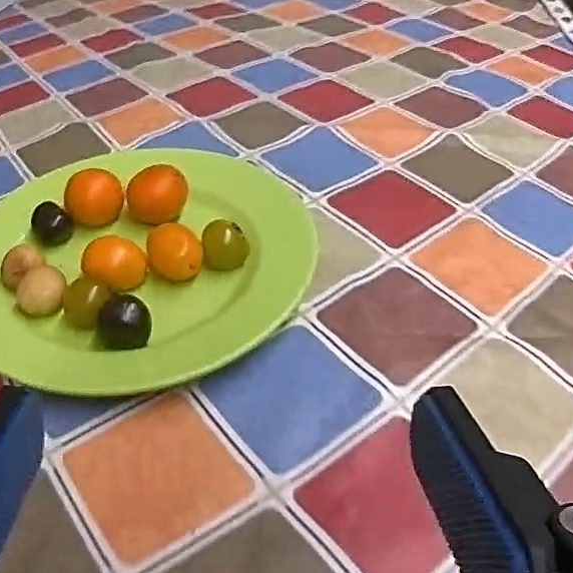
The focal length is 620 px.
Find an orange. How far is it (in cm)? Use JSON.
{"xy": [158, 191], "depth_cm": 38.3}
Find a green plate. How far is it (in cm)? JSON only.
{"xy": [214, 319], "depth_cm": 32.4}
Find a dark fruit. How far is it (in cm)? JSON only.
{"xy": [125, 319], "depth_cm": 30.1}
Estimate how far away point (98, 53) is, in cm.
69.1
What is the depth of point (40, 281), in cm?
32.7
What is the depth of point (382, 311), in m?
0.330
